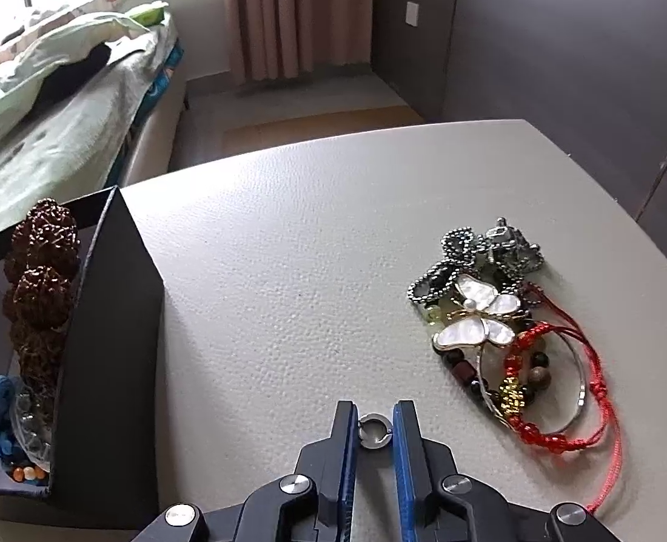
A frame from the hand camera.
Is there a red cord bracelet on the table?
Yes, a red cord bracelet is lying on the table.

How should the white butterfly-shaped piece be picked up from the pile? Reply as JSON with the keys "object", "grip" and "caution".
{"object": "white butterfly-shaped piece", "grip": "light pinch", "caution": "lift slowly so it does not snag the other jewelry"}

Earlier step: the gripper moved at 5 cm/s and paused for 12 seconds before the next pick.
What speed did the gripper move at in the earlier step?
The gripper moved at 5 cm/s.

Can you tell how far the white butterfly brooch at (482, 321) is from the camera? No need to be exact.
Somewhere near 5 inches.

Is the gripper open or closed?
The gripper is mostly closed, with its jaws around a small ring.

which is nearer, the spot at (382, 372) or the black box at (115, 355)
The black box at (115, 355), it seems.

